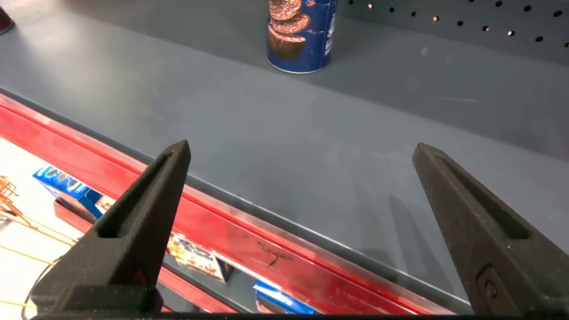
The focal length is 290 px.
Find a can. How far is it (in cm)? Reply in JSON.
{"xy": [300, 22], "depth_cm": 24.0}
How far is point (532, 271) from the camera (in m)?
0.067
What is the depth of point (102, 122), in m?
0.228
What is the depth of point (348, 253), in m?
0.169
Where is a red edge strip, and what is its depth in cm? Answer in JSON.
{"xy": [279, 258], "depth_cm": 17.4}
